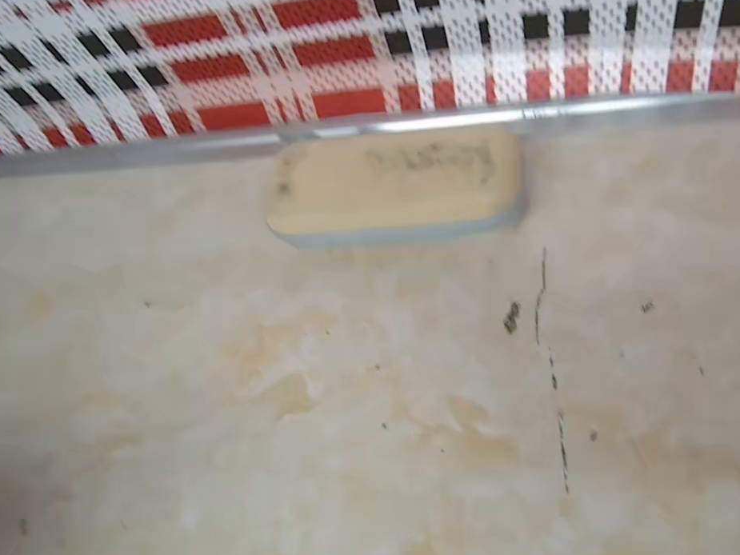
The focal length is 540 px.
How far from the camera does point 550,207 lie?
0.356 meters

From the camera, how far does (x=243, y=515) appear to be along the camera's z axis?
306 mm

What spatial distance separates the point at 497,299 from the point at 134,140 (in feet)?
1.372

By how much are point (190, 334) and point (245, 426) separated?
8.6cm

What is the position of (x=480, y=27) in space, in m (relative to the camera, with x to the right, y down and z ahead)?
(0.090, -0.180, 0.427)

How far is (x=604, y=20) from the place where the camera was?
0.396 meters

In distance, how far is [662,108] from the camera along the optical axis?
38.8cm

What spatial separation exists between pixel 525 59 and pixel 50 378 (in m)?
0.417

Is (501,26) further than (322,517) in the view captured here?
Yes

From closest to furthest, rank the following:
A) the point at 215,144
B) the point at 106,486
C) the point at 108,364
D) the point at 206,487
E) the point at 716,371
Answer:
the point at 716,371 < the point at 206,487 < the point at 106,486 < the point at 108,364 < the point at 215,144

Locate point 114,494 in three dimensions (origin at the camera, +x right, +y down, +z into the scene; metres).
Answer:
(-0.149, 0.123, 0.341)

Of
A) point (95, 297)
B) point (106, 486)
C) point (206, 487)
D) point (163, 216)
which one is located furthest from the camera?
point (163, 216)

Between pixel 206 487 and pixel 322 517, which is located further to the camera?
pixel 206 487

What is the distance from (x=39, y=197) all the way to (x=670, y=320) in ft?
1.731

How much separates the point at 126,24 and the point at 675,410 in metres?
0.491

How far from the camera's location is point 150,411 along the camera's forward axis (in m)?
0.367

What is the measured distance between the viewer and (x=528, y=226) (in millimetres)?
353

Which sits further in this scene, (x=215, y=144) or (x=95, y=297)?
(x=215, y=144)

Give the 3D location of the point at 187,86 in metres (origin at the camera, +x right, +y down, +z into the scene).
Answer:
(-0.156, -0.156, 0.531)

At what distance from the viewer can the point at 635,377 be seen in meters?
0.273

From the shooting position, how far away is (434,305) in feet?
1.124

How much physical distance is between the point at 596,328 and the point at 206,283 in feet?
0.906

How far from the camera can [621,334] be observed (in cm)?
29.0
